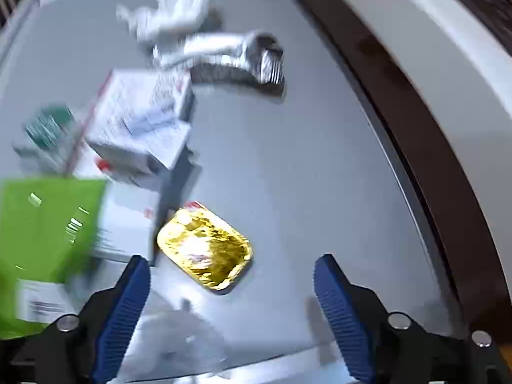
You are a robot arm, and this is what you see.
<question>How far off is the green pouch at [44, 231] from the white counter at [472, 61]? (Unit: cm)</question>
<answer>24.5</answer>
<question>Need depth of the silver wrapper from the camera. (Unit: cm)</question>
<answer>23.0</answer>
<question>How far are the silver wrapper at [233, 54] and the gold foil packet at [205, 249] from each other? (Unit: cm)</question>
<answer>15.5</answer>
